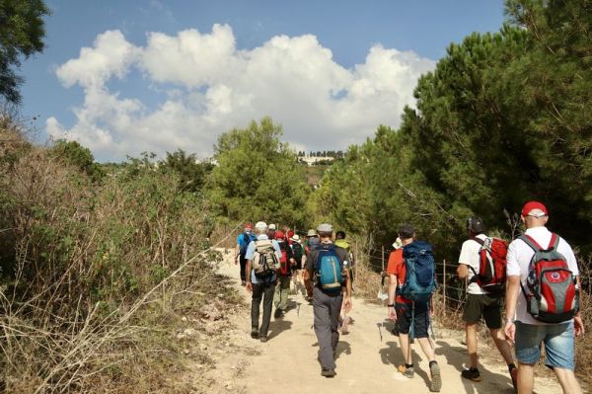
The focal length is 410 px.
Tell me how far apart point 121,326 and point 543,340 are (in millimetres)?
4039

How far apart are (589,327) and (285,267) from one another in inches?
204

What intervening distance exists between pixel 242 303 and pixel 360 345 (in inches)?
133

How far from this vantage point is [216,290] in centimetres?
913

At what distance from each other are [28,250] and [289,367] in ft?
11.0

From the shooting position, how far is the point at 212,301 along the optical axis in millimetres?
8398

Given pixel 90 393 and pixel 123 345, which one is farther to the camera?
pixel 123 345

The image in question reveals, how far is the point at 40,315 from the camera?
14.1ft

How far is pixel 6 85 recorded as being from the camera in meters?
5.37

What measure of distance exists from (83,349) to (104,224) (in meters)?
1.95

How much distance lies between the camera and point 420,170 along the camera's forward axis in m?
10.6

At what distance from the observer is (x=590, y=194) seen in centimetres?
529

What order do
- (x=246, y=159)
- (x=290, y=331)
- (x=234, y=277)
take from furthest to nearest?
(x=246, y=159) → (x=234, y=277) → (x=290, y=331)

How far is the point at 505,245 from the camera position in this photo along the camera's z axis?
4555 millimetres

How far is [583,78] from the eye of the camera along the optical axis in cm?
527

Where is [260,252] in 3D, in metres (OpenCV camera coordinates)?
(-0.55, 0.86, 6.33)

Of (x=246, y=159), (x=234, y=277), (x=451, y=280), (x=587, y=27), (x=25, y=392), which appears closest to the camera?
(x=25, y=392)

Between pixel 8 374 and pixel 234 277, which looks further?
pixel 234 277

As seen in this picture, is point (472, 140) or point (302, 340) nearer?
point (302, 340)

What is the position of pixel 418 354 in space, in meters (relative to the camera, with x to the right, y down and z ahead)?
(1.78, 2.27, 5.90)

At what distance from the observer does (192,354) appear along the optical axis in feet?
17.4

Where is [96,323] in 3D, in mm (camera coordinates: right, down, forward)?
(-2227, 1407, 4535)

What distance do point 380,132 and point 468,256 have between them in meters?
14.3
